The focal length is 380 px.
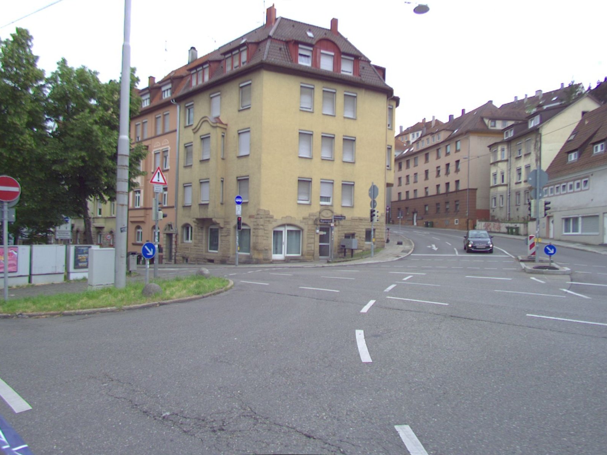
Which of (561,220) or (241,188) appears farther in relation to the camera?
(561,220)

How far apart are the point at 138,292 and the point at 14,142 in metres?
9.76

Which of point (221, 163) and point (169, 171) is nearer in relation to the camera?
point (221, 163)

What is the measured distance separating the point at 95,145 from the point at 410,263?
17.0 m

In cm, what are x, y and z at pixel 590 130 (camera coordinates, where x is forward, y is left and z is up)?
(3498, -2575, 851)

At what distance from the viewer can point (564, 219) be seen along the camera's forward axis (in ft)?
115

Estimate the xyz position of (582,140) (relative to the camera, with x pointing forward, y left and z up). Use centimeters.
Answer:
(3472, -2484, 759)

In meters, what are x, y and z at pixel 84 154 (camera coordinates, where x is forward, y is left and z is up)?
(16.38, 9.68, 3.16)

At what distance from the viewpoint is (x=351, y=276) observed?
14.5 m

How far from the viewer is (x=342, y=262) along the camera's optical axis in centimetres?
2378

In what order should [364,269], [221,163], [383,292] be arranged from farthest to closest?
[221,163], [364,269], [383,292]

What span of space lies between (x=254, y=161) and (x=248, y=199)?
2527 mm

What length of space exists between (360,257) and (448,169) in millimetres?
39670

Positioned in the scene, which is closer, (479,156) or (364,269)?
(364,269)

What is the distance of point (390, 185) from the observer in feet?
105

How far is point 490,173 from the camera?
50341mm

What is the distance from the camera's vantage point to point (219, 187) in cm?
2716

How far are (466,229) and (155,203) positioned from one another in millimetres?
42325

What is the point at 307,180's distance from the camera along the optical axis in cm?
2656

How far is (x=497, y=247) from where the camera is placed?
1177 inches

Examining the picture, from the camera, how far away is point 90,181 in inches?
708

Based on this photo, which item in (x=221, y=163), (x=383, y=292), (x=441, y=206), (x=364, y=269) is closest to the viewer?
(x=383, y=292)

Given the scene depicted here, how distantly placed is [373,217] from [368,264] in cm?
410
